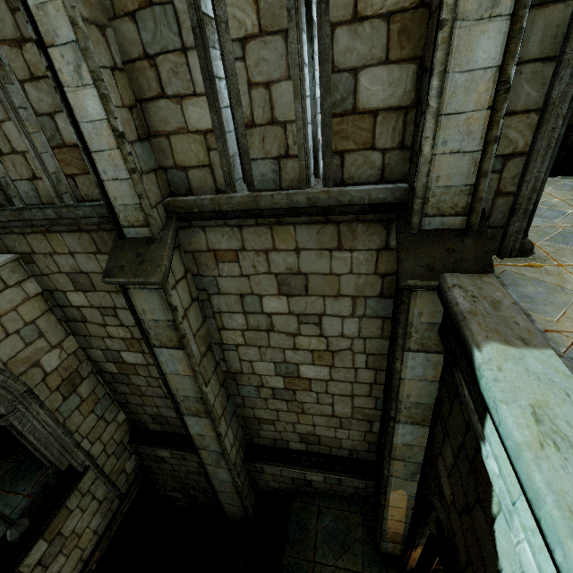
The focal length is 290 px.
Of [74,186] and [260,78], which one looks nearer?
[260,78]

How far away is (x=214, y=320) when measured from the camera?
4.92 meters

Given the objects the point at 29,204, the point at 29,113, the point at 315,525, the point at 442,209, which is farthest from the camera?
the point at 315,525

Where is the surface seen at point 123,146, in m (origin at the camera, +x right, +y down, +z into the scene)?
(-1.81, -1.55, 3.18)

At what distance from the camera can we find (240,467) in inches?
260

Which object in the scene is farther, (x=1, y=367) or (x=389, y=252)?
(x=1, y=367)

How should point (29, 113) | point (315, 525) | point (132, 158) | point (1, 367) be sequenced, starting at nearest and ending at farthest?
point (132, 158)
point (29, 113)
point (1, 367)
point (315, 525)

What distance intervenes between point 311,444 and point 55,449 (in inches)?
208

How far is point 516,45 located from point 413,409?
13.0 ft

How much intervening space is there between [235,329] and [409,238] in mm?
3130

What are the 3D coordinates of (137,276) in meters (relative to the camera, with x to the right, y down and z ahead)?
(-1.90, -0.13, 3.65)

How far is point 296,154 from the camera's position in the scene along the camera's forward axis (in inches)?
130

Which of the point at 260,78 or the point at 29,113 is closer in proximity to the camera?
the point at 260,78

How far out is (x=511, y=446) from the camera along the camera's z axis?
1549mm

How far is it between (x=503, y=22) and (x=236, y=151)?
9.00ft

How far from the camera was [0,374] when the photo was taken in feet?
15.5

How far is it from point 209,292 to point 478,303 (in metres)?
3.60

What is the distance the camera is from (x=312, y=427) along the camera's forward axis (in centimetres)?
609

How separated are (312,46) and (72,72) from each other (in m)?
4.06

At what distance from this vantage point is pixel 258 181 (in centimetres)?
354

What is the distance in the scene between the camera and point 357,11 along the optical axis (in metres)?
2.56

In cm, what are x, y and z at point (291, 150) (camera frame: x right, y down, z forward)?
(6, -156, 329)

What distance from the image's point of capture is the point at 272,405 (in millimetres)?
5938
